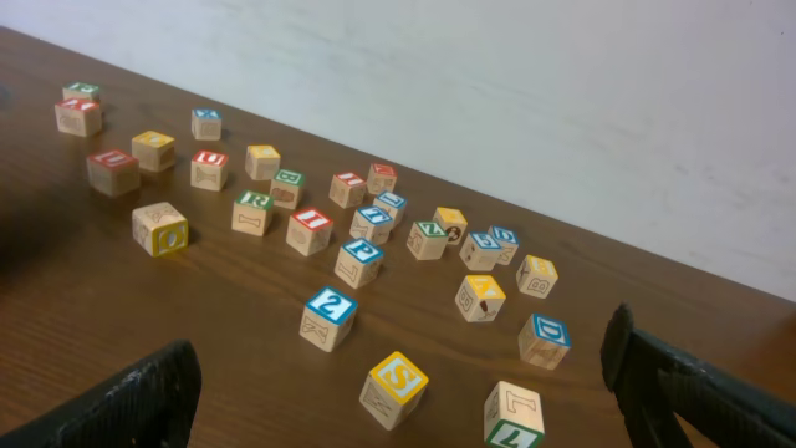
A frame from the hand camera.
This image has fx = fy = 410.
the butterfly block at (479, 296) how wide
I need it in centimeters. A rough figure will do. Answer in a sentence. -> The estimated width of the butterfly block at (479, 296) is 4 centimetres.
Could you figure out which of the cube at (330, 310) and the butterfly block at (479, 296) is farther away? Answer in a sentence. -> Of the cube at (330, 310) and the butterfly block at (479, 296), the more distant from the viewpoint is the butterfly block.
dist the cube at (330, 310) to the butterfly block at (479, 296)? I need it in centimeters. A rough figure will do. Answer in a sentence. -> The distance of the cube at (330, 310) from the butterfly block at (479, 296) is about 14 centimetres.
